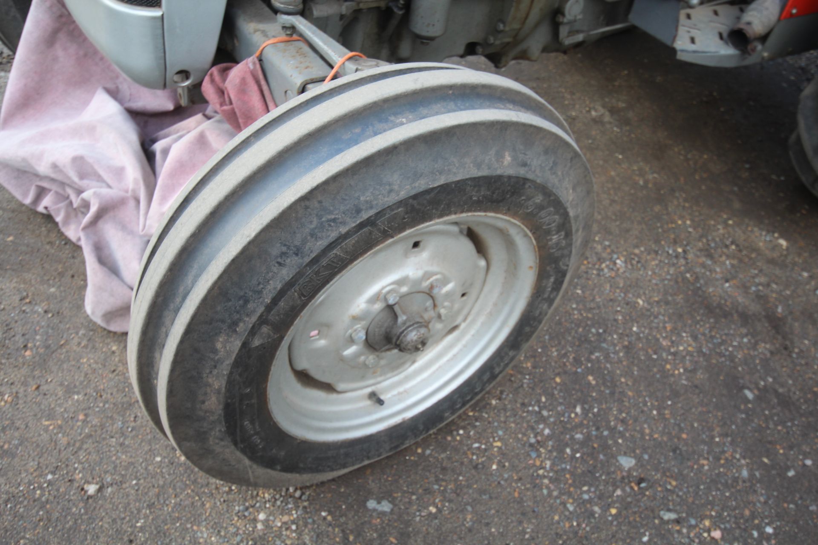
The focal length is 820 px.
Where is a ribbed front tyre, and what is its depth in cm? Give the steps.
Location: (354, 273)
Endpoints: (154, 423), (557, 116)
Apparent size = sqrt((557 - 154)^2 + (423 - 116)^2) = 507 px
Physical size ≈ 62.9 cm
Depth = focal length * physical size / apparent size = 820 * 62.9 / 507 = 101.7 cm
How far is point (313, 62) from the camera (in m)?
1.177
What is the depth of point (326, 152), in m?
0.943
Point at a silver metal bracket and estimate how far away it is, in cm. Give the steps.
Location: (328, 46)
Endpoints: (278, 15), (384, 65)
Apparent size = sqrt((384 - 278)^2 + (65 - 15)^2) = 117 px
Physical size ≈ 16.9 cm
Depth = focal length * physical size / apparent size = 820 * 16.9 / 117 = 118.4 cm
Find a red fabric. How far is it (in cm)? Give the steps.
Location: (239, 92)
Endpoints: (214, 66), (261, 116)
Apparent size = sqrt((261 - 214)^2 + (116 - 66)^2) = 69 px
Physical size ≈ 10.7 cm
Depth = focal length * physical size / apparent size = 820 * 10.7 / 69 = 127.2 cm
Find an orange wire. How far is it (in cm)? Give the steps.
Location: (278, 41)
Endpoints: (256, 51), (303, 38)
Apparent size = sqrt((303 - 256)^2 + (51 - 38)^2) = 49 px
Physical size ≈ 7.3 cm
Depth = focal length * physical size / apparent size = 820 * 7.3 / 49 = 122.2 cm
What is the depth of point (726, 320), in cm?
163.0
